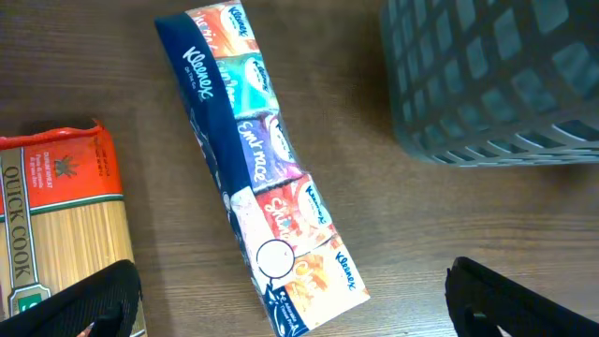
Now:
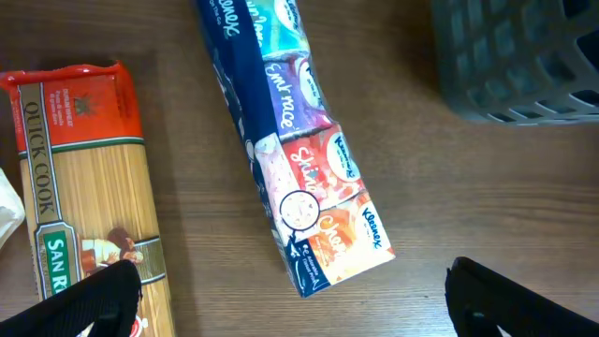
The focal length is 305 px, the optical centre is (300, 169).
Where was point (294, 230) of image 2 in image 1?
[271, 278]
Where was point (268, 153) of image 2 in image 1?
[243, 206]
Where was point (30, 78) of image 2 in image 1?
[11, 143]
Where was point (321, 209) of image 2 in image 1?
[296, 255]
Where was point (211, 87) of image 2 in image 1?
[189, 141]
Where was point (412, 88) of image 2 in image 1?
[377, 133]
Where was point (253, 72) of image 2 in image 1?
[226, 131]
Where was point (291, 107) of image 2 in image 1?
[263, 161]
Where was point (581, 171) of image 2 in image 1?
[536, 201]
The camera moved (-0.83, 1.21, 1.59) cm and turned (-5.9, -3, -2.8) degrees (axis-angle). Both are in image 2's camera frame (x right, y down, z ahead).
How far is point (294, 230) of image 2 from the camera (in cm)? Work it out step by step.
Match in image 1: (271, 278)
Lens distortion: small
Corrected for the turn = (271, 278) rotated by (5.9, 3, 2.8) degrees = (283, 242)
Parallax in y = 242 - 230 = 12 px
Pixels from centre = 242 - 169 = 73 px
Depth = (focal length · move down - pixels from centre · move ahead) / parallax = (305 · 1.21 - 73 · 1.59) / 12 = (369.05 - 116.07) / 12 = 252.98 / 12 = 21.1 cm
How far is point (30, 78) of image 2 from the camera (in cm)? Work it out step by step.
Match in image 1: (11, 143)
Lens distortion: small
Corrected for the turn = (11, 143) rotated by (5.9, 3, 2.8) degrees = (38, 100)
Parallax in y = 100 - 78 = 22 px
Pixels from centre = 100 - 169 = -69 px
Depth = (focal length · move down - pixels from centre · move ahead) / parallax = (305 · 1.21 - (-69) · 1.59) / 22 = (369.05 - (-109.71)) / 22 = 478.76 / 22 = 21.8 cm
